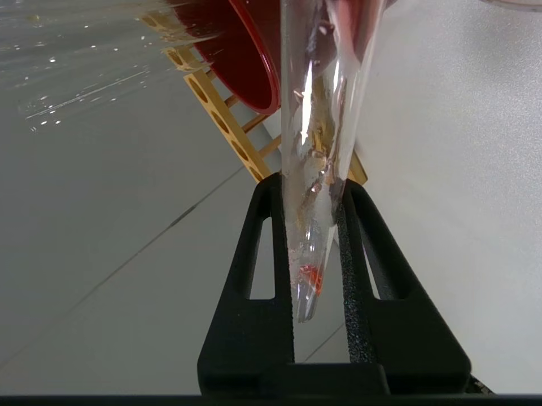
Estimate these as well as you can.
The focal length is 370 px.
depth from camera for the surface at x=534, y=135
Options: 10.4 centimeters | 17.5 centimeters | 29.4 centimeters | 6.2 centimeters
17.5 centimeters
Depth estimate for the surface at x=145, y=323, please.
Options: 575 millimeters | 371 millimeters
575 millimeters
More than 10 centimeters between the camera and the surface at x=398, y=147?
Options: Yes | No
Yes
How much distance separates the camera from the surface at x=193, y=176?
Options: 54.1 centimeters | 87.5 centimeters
54.1 centimeters
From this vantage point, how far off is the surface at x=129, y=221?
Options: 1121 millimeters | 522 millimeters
522 millimeters
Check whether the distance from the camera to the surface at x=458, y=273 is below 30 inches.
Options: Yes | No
Yes
